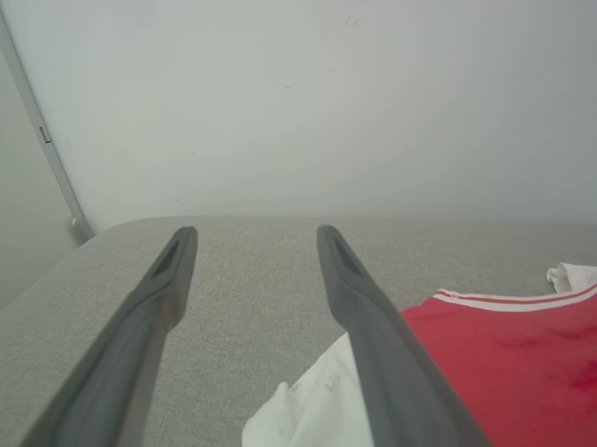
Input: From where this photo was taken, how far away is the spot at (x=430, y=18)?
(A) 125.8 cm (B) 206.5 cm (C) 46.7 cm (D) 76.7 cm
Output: (C)
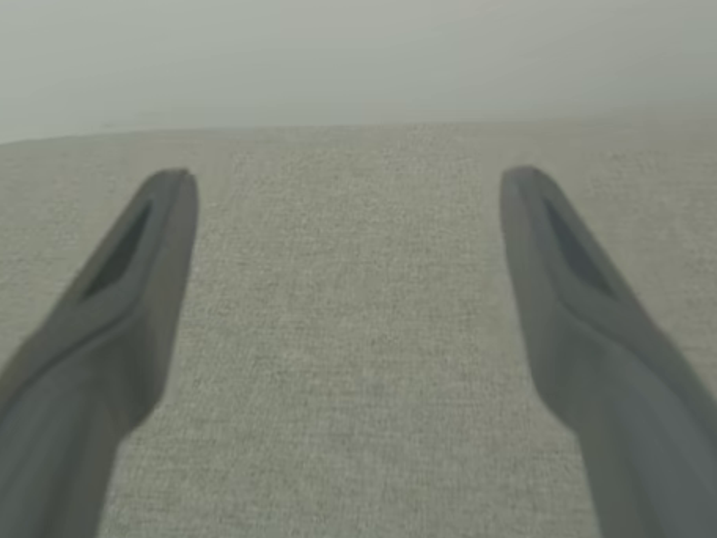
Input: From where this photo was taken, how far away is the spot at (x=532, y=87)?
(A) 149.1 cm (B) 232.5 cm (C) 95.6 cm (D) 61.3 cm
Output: (D)
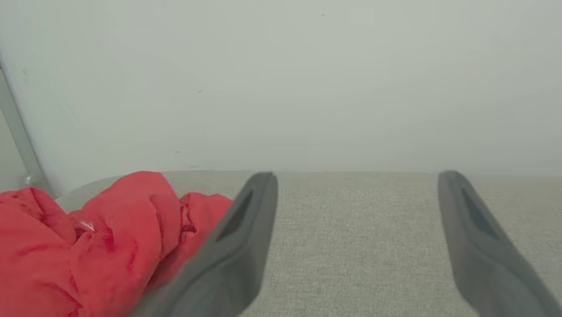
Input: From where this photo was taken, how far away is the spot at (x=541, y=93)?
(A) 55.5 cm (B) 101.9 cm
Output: (A)
